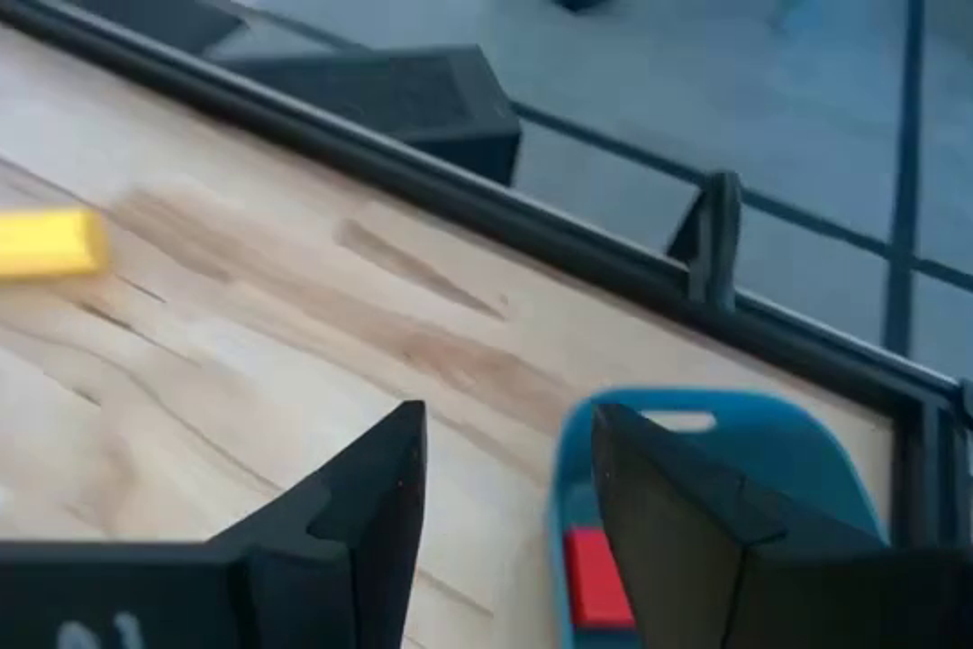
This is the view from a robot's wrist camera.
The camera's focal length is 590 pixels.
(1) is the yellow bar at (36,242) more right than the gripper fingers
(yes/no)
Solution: No.
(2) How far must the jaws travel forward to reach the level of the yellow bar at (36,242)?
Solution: 6.7 in in the pointing direction.
